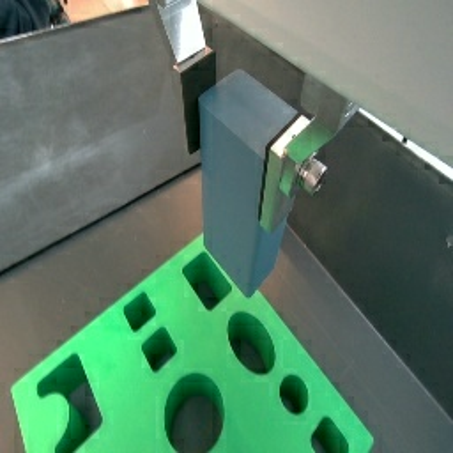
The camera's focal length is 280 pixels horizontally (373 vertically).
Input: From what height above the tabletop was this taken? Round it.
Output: 12 inches
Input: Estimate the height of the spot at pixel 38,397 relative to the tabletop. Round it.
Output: 2 inches
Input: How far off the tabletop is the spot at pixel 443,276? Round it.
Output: 3 inches
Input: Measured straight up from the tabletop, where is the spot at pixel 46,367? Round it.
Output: 2 inches
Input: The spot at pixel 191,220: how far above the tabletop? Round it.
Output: 0 inches
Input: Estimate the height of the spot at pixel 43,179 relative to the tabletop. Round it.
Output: 2 inches
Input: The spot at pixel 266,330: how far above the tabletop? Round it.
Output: 2 inches
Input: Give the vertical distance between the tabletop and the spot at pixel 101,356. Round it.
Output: 2 inches
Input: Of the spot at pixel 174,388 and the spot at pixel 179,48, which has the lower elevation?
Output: the spot at pixel 174,388
